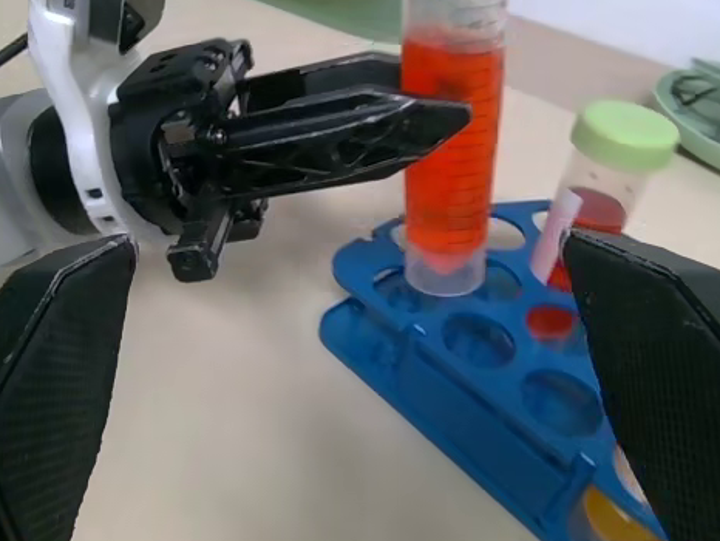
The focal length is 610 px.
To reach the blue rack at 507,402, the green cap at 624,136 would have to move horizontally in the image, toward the left.
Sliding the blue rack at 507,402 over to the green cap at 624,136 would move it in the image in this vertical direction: up.
